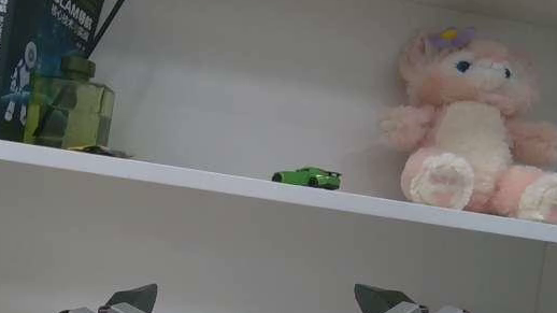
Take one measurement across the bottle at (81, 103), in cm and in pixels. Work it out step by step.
True span ~ 9.4 cm
Edge pixels: (31, 96), (112, 108)
Span in pixels = sqrt((112 - 31)**2 + (108 - 96)**2) = 82 px
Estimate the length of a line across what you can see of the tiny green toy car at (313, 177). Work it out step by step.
True span ~ 7.2 cm
Edge pixels: (278, 172), (340, 181)
Span in pixels = sqrt((340 - 278)**2 + (181 - 172)**2) = 63 px
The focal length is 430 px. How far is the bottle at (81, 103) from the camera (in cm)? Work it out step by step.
Distance from the camera = focal length * true span / span in pixels = 430 * 9.4 / 82 = 49.3 cm
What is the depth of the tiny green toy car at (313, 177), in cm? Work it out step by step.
Distance from the camera = focal length * true span / span in pixels = 430 * 7.2 / 63 = 49.1 cm
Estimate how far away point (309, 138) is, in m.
0.658
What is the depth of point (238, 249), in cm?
65.8
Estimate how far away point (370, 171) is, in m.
0.666
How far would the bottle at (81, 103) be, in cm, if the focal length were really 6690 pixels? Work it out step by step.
Distance from the camera = focal length * true span / span in pixels = 6690 * 9.4 / 82 = 766.9 cm
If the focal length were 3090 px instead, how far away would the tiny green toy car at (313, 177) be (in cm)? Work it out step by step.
Distance from the camera = focal length * true span / span in pixels = 3090 * 7.2 / 63 = 353.1 cm
